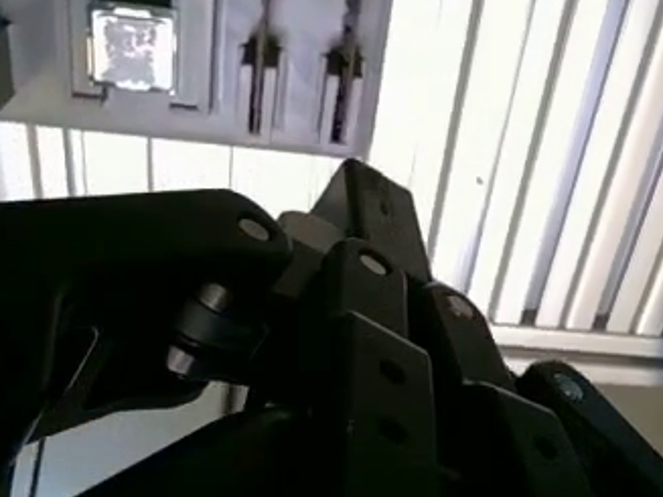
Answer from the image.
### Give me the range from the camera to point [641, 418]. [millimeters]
The camera is 475 mm from point [641, 418].

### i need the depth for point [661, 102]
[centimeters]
Around 36.6 cm.

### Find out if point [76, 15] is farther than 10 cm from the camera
yes

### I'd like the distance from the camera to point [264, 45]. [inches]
I'd estimate 13.0 in.

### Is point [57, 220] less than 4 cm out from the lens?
no

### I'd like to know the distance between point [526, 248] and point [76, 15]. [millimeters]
I get 241 mm.

